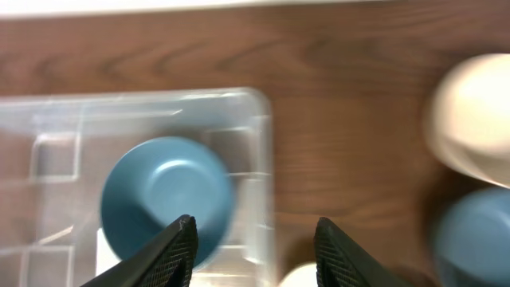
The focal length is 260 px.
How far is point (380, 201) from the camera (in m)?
0.37
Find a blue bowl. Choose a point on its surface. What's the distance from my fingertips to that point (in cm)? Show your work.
Where the fingertips would meet: at (252, 237), depth ≈ 9.5 cm
Blue bowl: at (169, 182), depth ≈ 35.8 cm
Forward = object depth - fingertip depth = 35.8 - 9.5 = 26.3 cm
Right of the fingertips ≈ -11.5 cm
Down from the fingertips ≈ 2.1 cm
Total distance = √(forward² + right² + down²) = √(26.3² + (-11.5)² + 2.1²) = 28.8 cm
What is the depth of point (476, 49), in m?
0.39
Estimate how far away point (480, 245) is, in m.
0.35
